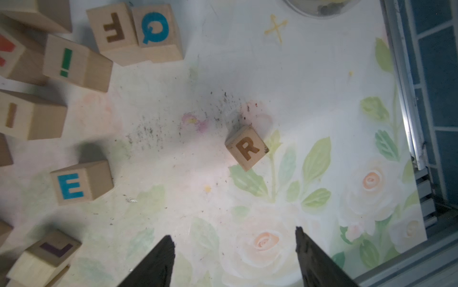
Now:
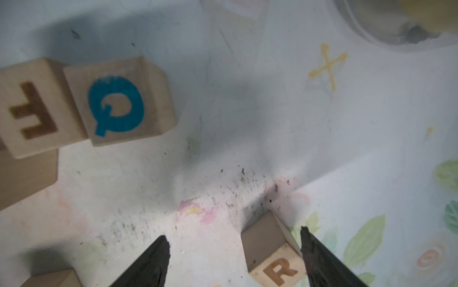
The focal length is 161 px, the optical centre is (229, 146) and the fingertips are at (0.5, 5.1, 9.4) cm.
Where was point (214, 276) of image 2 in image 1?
[206, 178]
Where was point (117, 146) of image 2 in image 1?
[146, 70]
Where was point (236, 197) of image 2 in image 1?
[220, 113]
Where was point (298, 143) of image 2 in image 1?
[260, 77]
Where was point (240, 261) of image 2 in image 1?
[224, 166]
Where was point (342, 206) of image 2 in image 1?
[296, 127]
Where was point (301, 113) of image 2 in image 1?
[261, 57]
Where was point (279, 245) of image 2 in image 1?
[245, 128]
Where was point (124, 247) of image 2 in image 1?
[143, 146]
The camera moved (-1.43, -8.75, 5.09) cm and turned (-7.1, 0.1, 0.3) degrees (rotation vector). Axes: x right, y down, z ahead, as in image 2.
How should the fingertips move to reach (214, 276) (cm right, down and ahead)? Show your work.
In image 1: (206, 178)
Lens distortion: small
With the camera's turn undone = (206, 178) rotated by (7.1, -0.1, -0.3) degrees = (206, 158)
Shift in y = 158 − 276 = -118 px
Pixels from centre = 158 − 146 = 12 px
Depth = (focal length × move down − pixels from centre × move ahead) / shift = (161 × (-8.75) − 12 × 5.09) / (-118) = (-1408.75 − 61.08) / (-118) = -1469.83 / (-118) = 12.5 cm
Right of the camera ≈ -1.2 cm
Down from the camera ≈ 9.4 cm
Offset = (right, down, depth) − fingertips = (-1.2, 9.4, 12.5) − (0.5, 5.1, 9.4) = (-1.7, 4.3, 3.1) cm
Is that point where the fingertips would close? no
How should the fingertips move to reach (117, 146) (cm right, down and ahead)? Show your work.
In image 1: (146, 70)
Lens distortion: small, but non-square pixels can throw off triangulation
Depth ≈ 9.8 cm
Right of the camera = (x − centre x) × depth / focal length = (117 − 229) × 9.8 / 161 = -6.8 cm
Down from the camera = (y − centre y) × depth / focal length = (146 − 146) × 9.8 / 161 = 0.0 cm
Offset = (right, down, depth) − fingertips = (-6.8, 0.0, 9.8) − (0.5, 5.1, 9.4) = (-7.3, -5.1, 0.4) cm
Is that point where the fingertips would close? no
